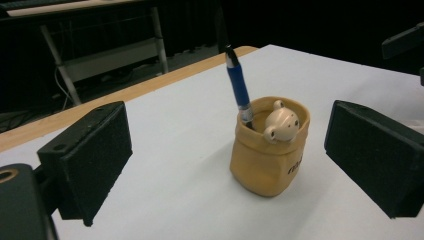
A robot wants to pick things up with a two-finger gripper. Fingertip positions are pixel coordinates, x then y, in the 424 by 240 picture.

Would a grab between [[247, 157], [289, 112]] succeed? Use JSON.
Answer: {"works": true}

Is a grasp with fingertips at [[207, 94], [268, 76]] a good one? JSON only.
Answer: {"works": true}

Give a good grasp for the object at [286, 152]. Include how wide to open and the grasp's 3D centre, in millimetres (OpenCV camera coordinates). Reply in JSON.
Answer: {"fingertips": [[225, 89], [270, 54]], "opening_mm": 90, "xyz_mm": [37, -46, 200]}

